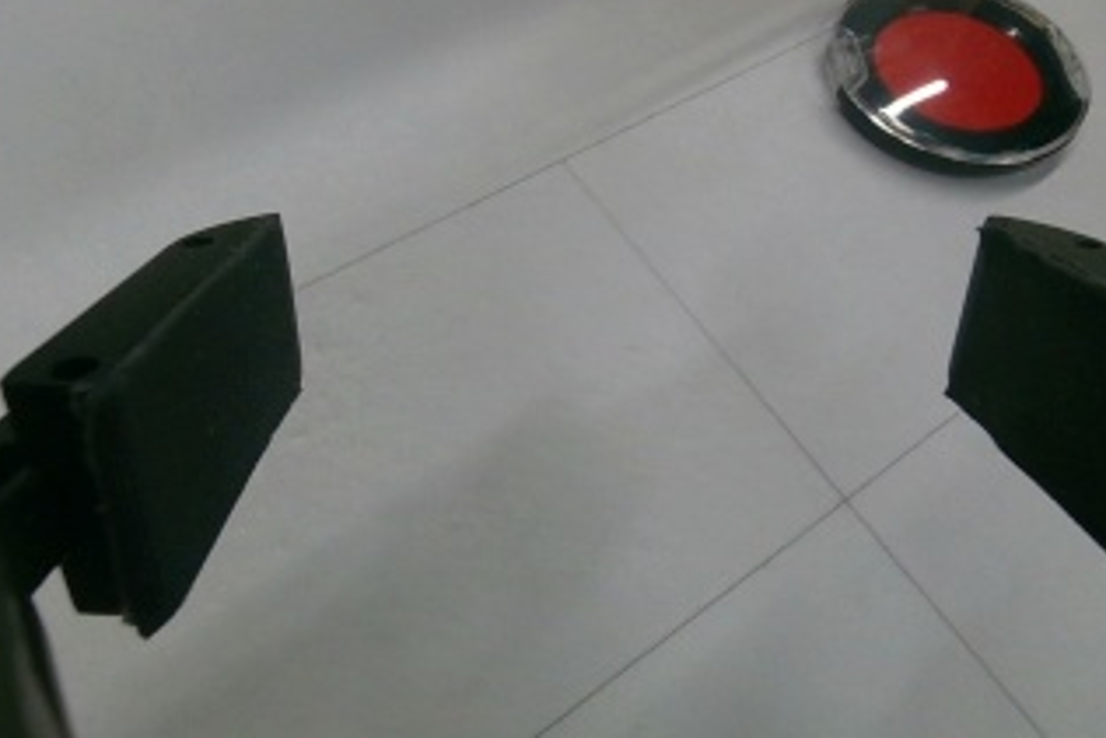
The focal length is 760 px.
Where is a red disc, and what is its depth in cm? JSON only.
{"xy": [957, 71], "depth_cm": 18.3}
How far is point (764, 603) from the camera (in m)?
0.128
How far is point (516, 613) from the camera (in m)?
0.123
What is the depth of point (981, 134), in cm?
17.3
